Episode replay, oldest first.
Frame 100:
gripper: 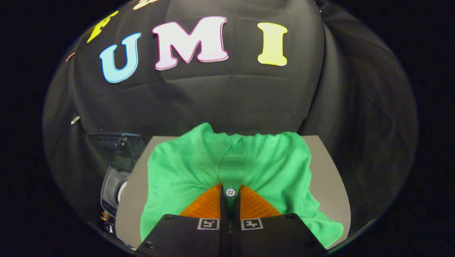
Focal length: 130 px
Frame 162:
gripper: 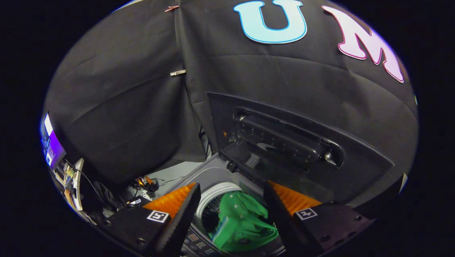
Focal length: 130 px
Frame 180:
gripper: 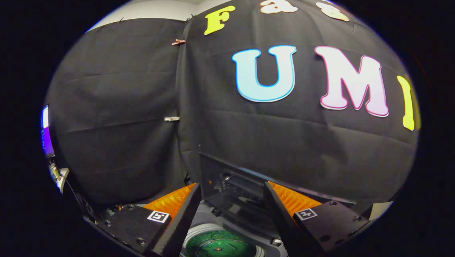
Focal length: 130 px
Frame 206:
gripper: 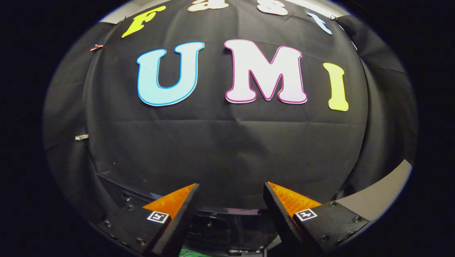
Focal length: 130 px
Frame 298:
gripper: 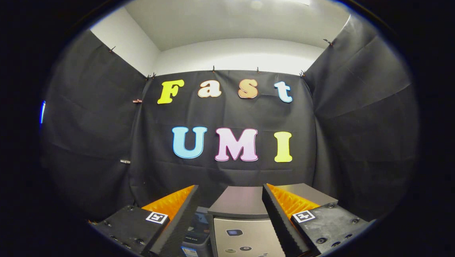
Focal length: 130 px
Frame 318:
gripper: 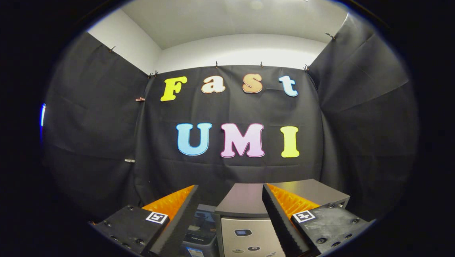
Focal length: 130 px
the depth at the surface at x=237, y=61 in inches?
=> 56.9
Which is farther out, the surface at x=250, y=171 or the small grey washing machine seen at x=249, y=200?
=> surface at x=250, y=171
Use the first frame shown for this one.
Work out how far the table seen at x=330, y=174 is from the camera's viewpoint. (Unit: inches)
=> 7.2
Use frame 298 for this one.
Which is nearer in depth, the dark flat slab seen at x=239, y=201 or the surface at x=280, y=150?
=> dark flat slab seen at x=239, y=201
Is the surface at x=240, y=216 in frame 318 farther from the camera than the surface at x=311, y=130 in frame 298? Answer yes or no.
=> no
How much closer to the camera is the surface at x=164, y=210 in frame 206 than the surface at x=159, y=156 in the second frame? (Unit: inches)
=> 37.8
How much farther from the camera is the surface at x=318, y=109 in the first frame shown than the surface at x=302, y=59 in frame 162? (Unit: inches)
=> 9.3
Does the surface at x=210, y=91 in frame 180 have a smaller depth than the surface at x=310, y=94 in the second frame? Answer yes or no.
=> no
